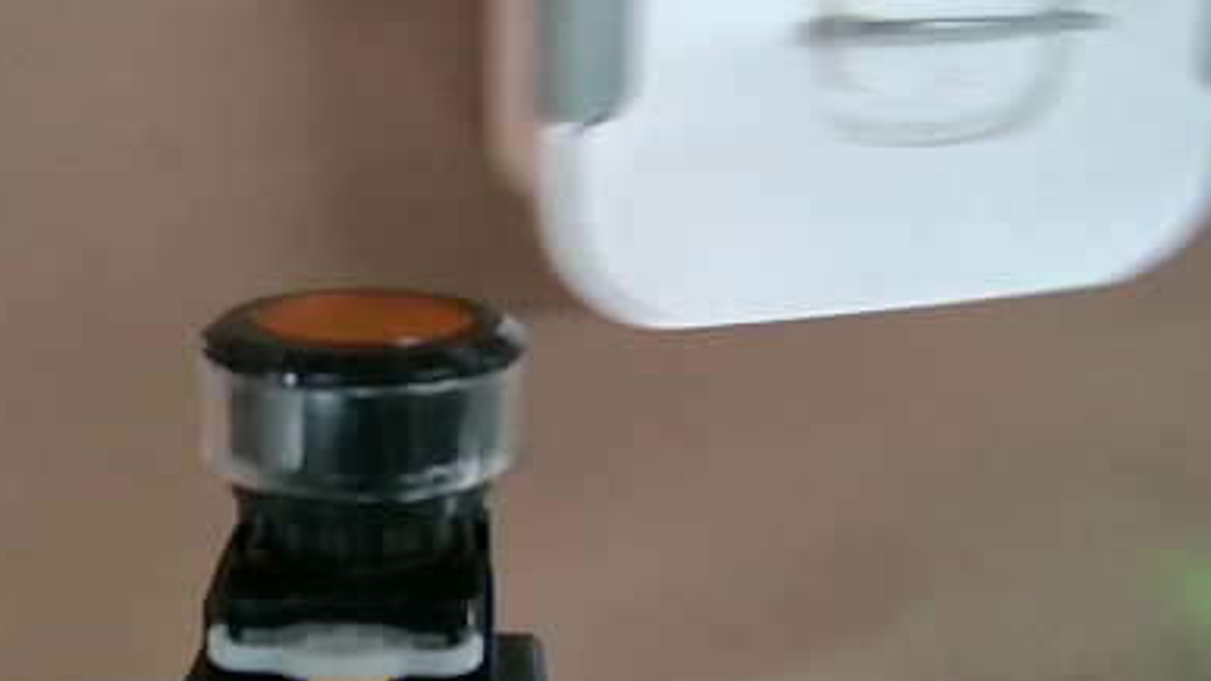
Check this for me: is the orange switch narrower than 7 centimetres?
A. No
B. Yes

B.

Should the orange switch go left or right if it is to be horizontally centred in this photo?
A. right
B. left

A.

